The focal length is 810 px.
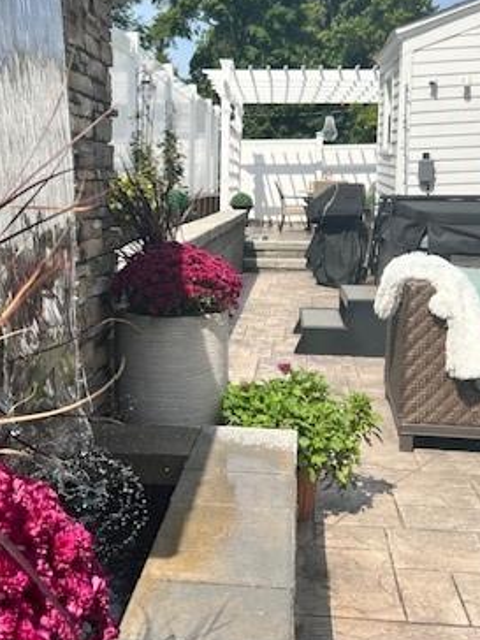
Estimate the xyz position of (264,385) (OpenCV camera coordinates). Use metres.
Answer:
(0.11, 0.30, 3.75)

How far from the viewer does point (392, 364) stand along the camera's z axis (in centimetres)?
455

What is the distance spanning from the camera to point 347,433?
11.0 feet

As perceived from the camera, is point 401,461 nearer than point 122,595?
No

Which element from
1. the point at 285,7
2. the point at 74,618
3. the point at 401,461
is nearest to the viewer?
the point at 74,618

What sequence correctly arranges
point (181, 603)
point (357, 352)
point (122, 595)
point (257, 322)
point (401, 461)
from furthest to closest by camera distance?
point (257, 322)
point (357, 352)
point (401, 461)
point (122, 595)
point (181, 603)

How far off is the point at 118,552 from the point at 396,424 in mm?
2110

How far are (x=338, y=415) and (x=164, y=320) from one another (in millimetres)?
877

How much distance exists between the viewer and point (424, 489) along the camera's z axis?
387 cm

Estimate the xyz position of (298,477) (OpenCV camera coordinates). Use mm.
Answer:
(222, 607, 3217)

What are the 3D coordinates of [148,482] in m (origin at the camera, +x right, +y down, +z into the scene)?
(-0.35, 0.62, 3.15)

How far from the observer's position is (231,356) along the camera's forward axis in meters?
6.60

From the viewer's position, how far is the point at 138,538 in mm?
2839

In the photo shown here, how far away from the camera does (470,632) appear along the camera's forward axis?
8.80 ft

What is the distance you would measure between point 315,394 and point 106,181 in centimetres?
148

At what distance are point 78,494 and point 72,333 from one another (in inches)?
26.4

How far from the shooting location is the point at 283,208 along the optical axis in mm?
16563

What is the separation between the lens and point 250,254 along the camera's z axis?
40.0ft

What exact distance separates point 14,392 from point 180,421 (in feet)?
3.66

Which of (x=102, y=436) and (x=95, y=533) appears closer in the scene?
(x=95, y=533)

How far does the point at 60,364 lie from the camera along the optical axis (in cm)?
307

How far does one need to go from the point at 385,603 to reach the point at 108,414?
1.57 meters
